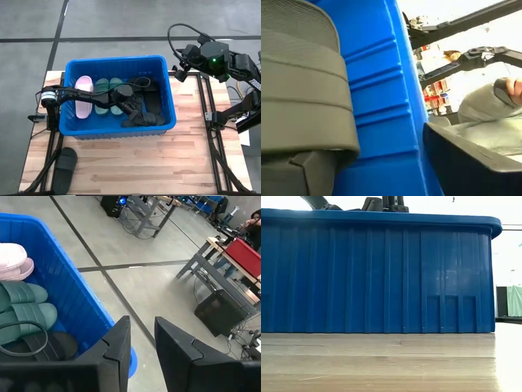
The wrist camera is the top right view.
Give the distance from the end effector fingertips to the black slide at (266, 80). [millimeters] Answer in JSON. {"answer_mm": 69}
